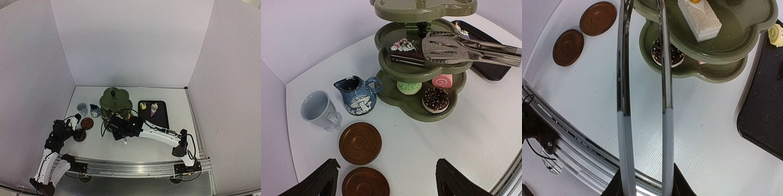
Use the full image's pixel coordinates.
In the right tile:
From where this photo was taken, how far away is the tray at pixel (762, 114)? Roughly is fine.
Answer:
About 258 mm.
For the next grasp on the tray at pixel (762, 114), shift left or shift right?
Answer:
The tray at pixel (762, 114)? right.
